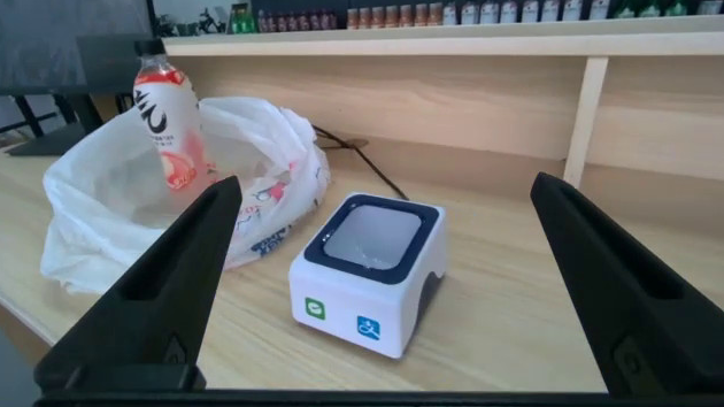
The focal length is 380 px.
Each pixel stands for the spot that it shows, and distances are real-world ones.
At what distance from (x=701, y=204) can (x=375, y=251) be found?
1.215ft

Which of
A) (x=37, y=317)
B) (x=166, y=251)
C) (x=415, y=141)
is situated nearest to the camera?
(x=166, y=251)

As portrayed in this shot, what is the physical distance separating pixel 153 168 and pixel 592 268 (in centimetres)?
55.4

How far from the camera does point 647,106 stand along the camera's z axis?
1.428 ft

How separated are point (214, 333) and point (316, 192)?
0.625 ft

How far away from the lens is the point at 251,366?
0.943 feet

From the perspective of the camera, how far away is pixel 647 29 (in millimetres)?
370

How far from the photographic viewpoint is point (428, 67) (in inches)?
22.25

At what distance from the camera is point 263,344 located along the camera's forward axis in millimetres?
303

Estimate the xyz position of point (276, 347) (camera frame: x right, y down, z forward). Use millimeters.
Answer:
(-69, 115, 299)

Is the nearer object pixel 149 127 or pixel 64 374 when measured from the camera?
pixel 64 374

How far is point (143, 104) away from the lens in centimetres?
42.3

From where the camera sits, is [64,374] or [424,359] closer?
[64,374]

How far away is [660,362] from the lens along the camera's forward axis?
0.222 feet

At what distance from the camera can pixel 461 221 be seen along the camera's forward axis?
425mm

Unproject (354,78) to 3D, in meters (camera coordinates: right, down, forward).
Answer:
(-0.014, -0.211, 0.640)

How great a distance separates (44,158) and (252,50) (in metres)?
0.532

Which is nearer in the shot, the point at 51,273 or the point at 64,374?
the point at 64,374

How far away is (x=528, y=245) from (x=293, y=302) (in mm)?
236

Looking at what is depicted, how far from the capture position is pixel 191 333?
0.279 ft

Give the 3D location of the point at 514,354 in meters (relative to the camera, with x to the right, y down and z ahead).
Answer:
(0.111, 0.110, 0.275)

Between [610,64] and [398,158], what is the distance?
11.51 inches

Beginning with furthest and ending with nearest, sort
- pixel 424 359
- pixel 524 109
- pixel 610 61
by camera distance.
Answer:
pixel 524 109
pixel 610 61
pixel 424 359
